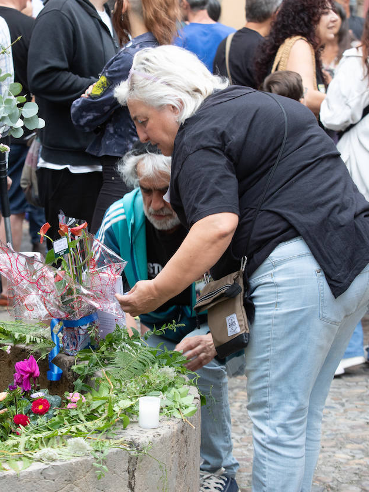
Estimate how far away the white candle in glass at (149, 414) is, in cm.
436.3
